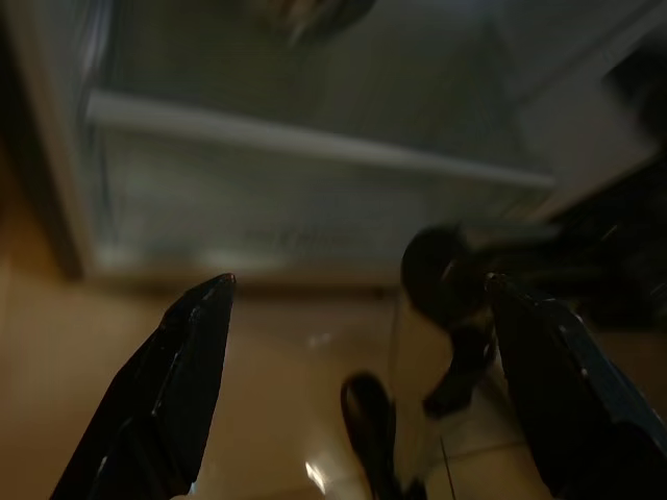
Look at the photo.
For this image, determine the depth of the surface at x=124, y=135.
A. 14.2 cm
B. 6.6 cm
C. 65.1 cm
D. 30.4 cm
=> D
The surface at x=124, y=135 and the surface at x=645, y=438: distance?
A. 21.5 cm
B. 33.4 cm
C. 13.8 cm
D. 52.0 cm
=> B
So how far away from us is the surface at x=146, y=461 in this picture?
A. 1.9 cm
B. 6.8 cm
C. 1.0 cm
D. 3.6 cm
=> B
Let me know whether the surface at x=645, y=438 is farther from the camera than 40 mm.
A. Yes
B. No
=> A
